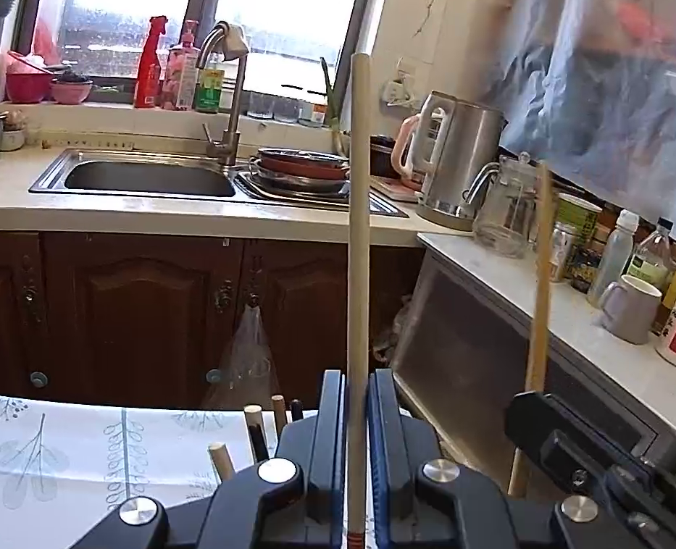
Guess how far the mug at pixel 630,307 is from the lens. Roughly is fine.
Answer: 62cm
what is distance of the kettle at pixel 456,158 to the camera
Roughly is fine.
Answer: 98cm
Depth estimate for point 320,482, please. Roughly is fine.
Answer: 8cm
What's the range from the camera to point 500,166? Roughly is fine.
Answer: 90cm
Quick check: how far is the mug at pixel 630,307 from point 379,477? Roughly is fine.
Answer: 71cm
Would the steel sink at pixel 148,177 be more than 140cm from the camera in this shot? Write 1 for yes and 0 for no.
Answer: 0
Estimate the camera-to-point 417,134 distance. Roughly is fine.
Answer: 101cm
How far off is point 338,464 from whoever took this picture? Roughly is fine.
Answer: 9cm
